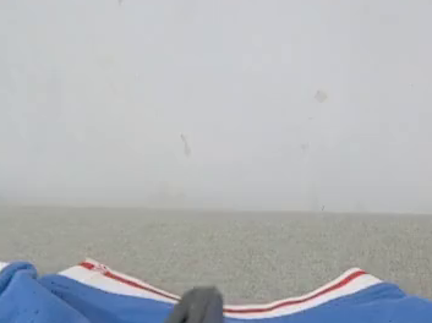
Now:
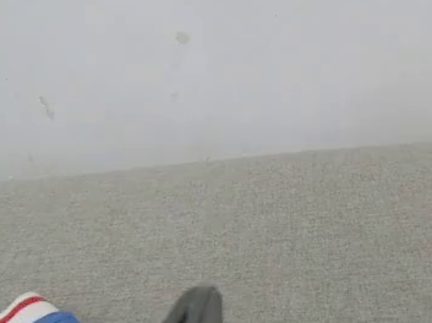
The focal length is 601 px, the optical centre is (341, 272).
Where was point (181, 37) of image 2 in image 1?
[321, 95]
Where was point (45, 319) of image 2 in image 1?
out of view
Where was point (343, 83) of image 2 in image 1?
out of view
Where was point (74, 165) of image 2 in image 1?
[199, 200]
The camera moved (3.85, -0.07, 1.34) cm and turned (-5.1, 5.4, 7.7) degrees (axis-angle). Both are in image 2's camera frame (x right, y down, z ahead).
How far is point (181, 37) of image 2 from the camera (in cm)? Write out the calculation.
Same point in image 1: (321, 95)
Lens distortion: small
Without the rotation = (321, 95) rotated by (5.1, -5.4, -7.7) degrees = (234, 42)
Shift in x = 234 − 181 = 53 px
Pixels from centre = 234 − 341 = -107 px
Depth = (focal length × move right − pixels from centre × move ahead) ÷ shift = (601 × 3.85 − (-107) × 1.34) ÷ 53 = (2313.85 − (-143.38)) ÷ 53 = 2457.23 ÷ 53 = 46.4 cm
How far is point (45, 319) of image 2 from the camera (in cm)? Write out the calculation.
Same point in image 1: out of view, so can't triangulate
Depth by eye ≈ 25.0 cm
